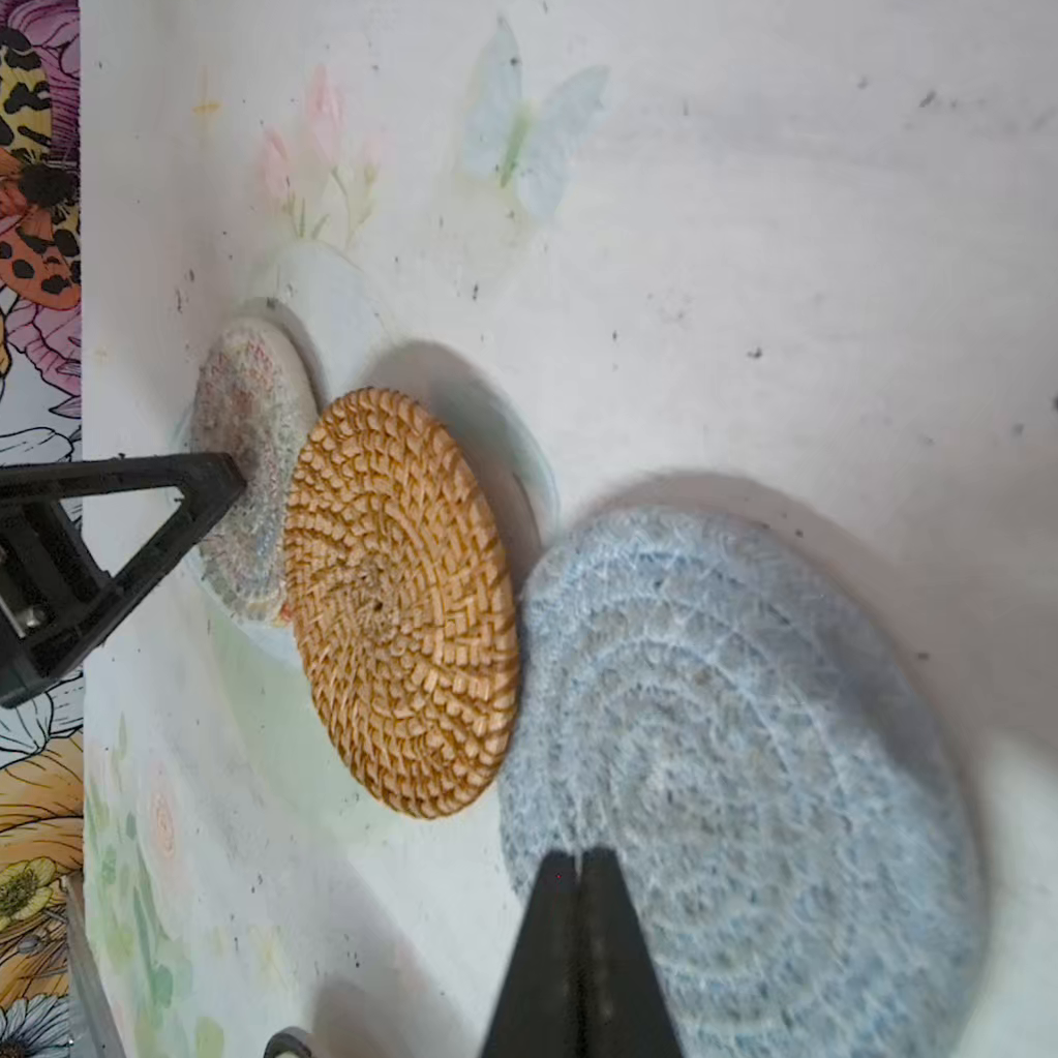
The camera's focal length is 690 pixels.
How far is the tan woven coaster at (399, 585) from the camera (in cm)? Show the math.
Actual size ≈ 10.7 cm
Edges: (340, 398), (463, 806)
Apparent size = √((463 − 340)² + (806 − 398)²) = 426 px
Distance from the camera = focal length × actual size ÷ apparent size = 690 × 10.7 ÷ 426 = 17.3 cm
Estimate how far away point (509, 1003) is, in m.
0.07
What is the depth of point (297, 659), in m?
0.25
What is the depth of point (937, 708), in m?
0.10
